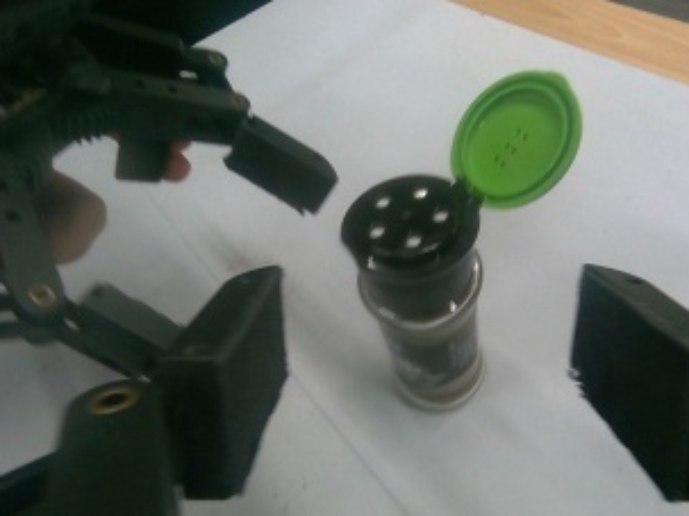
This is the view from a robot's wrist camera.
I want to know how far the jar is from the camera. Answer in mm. 150 millimetres
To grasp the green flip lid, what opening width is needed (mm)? 37 millimetres
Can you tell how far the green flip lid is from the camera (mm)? 144 millimetres
